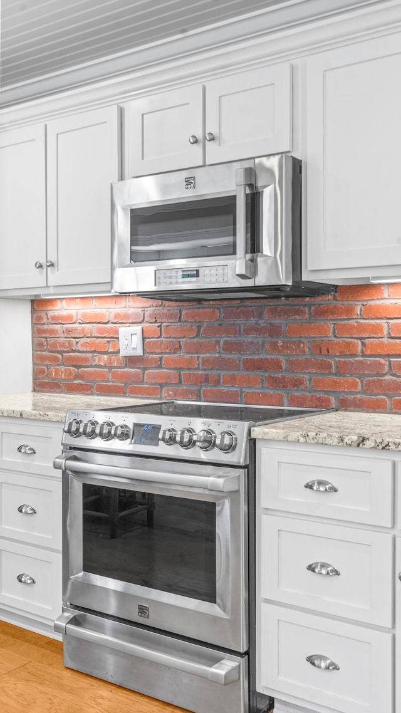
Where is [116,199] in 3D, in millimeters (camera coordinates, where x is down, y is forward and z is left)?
(-627, 2564, 336)

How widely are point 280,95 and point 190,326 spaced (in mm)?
1052

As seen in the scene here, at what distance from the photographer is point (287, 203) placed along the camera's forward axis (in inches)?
86.4

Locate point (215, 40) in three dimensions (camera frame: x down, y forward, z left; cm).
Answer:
(-138, 281, -6)

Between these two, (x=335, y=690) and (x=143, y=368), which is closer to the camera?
(x=335, y=690)

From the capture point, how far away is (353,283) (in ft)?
7.89

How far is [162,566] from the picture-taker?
2.15 metres

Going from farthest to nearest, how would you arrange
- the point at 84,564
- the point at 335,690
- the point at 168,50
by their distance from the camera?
1. the point at 168,50
2. the point at 84,564
3. the point at 335,690

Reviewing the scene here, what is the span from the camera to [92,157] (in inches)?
108

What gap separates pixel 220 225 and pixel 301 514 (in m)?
1.05

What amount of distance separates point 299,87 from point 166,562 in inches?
66.4

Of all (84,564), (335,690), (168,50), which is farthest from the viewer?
(168,50)

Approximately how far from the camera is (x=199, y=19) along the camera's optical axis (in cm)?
274

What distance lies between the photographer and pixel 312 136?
2.21 metres

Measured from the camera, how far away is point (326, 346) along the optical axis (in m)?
2.51

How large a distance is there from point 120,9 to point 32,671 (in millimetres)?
2622

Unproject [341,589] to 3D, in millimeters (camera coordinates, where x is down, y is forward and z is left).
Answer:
(675, 1856, -407)

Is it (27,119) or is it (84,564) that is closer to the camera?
(84,564)

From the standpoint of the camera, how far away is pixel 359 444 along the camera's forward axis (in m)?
1.80

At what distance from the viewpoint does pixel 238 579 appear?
1.99m

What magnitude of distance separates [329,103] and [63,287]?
4.59 ft

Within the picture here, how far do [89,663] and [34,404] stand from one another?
1081 mm
